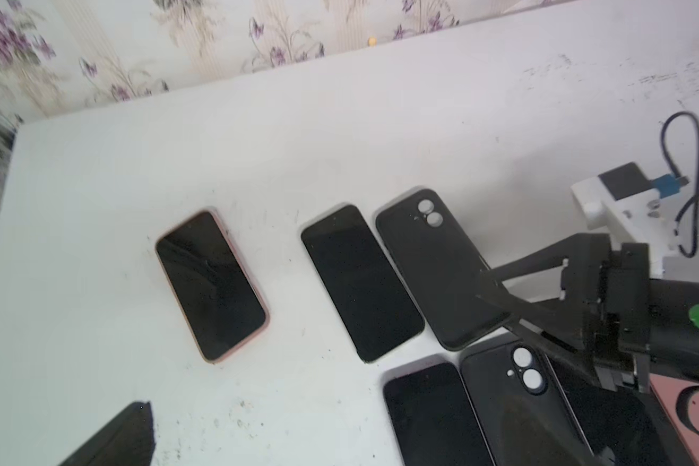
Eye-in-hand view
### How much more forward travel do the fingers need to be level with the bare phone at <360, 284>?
23.3 cm.

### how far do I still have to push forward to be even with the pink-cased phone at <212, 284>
24.4 cm.

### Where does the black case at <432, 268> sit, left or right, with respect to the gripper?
Right.

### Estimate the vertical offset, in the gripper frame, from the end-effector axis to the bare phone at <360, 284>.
13.2 cm down.

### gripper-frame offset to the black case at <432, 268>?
10.5 cm right; 12.0 cm down; 24.1 cm forward.

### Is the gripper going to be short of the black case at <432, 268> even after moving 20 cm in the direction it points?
Yes.

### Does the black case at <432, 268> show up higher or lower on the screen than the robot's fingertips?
Higher.

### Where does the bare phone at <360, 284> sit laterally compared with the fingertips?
3.2 cm right.

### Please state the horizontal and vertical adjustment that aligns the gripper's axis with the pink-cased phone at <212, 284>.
12.3 cm left; 14.0 cm down.

